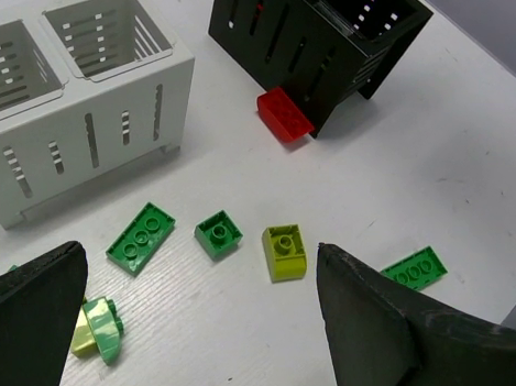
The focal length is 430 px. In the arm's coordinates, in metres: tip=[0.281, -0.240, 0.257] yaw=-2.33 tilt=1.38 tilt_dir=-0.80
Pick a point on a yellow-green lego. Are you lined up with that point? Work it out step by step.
Yellow-green lego: pixel (283, 244)
Spot straight below the gripper: (156, 358)
Gap right in the image ≈ 0.114 m
Gap up in the image ≈ 0.107 m
Image right, in the arm's axes = (cos(yaw), sin(yaw)) = (cos(-2.33), sin(-2.33)) = (-0.688, -0.725)
Image up, in the arm's axes = (-sin(yaw), cos(yaw)) = (0.725, -0.688)
Move = gap right * image right + gap up * image up = 0.114 * (-0.688, -0.725) + 0.107 * (0.725, -0.688) = (-0.001, -0.156) m
New position = tip + move = (0.281, -0.240) + (-0.001, -0.156) = (0.280, -0.396) m
Length of the move = sqrt((-0.001)^2 + (-0.156)^2) = 0.156 m
Lined up (within 0.02 m)? 0.156 >= 0.02, so no
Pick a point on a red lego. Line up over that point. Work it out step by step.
Red lego: pixel (281, 114)
Spot straight below the gripper: (156, 358)
Gap right in the image ≈ 0.117 m
Gap up in the image ≈ 0.250 m
Image right, in the arm's axes = (cos(yaw), sin(yaw)) = (cos(-2.33), sin(-2.33)) = (-0.688, -0.725)
Image up, in the arm's axes = (-sin(yaw), cos(yaw)) = (0.725, -0.688)
Move = gap right * image right + gap up * image up = 0.117 * (-0.688, -0.725) + 0.250 * (0.725, -0.688) = (0.101, -0.257) m
New position = tip + move = (0.281, -0.240) + (0.101, -0.257) = (0.382, -0.497) m
Length of the move = sqrt(0.101^2 + (-0.257)^2) = 0.276 m
Lined up before the move (within 0.02 m)? 0.276 >= 0.02, so no
